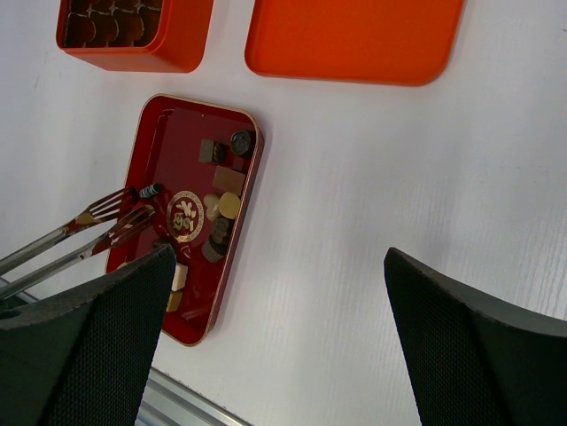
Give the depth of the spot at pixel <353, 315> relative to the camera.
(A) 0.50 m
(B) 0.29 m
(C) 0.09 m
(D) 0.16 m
B

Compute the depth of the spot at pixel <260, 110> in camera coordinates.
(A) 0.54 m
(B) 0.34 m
B

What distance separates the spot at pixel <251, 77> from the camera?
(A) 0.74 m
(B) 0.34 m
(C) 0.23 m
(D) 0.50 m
B

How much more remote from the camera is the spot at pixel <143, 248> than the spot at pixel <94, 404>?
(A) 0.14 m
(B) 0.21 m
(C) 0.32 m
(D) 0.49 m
C

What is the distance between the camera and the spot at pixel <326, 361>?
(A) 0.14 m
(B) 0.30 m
B

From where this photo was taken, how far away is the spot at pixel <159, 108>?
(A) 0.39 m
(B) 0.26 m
A

